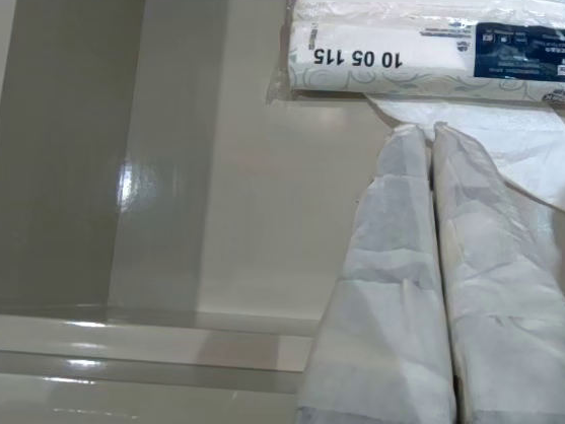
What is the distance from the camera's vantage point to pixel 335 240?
0.44 m

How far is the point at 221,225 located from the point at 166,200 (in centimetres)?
4.1

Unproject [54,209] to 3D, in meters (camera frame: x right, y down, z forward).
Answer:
(-0.125, -0.002, 0.391)

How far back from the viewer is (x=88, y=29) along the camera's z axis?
40.6 cm

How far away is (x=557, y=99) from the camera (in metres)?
0.41

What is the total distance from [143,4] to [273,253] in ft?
0.64

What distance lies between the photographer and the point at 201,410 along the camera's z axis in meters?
0.24

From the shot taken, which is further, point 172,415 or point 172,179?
point 172,179

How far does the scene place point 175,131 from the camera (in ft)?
1.53

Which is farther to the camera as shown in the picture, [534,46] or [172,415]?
[534,46]

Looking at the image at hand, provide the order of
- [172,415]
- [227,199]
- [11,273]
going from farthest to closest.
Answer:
[227,199], [11,273], [172,415]

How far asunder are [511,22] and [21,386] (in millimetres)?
335

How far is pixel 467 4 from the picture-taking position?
0.41 meters

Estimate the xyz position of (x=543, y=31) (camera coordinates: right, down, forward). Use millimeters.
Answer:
(166, -114, 404)

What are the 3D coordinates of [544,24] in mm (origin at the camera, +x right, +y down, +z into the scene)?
(167, -119, 404)

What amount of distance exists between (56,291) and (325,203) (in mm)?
170

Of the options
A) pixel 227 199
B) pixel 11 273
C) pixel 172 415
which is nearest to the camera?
pixel 172 415

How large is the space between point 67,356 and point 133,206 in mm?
170

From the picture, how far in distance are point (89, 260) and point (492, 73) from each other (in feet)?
0.91

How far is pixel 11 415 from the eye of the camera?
24.4cm

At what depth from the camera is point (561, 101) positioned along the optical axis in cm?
41.3

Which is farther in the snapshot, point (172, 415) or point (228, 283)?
point (228, 283)

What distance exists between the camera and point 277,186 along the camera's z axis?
45.3 centimetres
